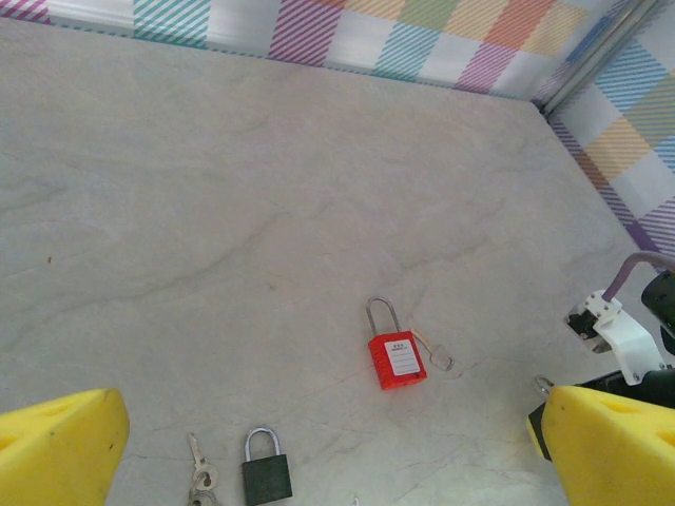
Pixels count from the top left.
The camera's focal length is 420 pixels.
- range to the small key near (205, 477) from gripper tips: 238 millimeters
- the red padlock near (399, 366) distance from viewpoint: 360 millimeters
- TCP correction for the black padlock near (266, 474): Left: 46 millimeters, down: 191 millimeters
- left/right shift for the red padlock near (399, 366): Right: 59 millimeters
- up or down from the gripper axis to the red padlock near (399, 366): Down
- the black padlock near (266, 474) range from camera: 286 millimeters
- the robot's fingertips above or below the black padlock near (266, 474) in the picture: Above
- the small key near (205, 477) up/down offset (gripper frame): Down: 188 millimeters
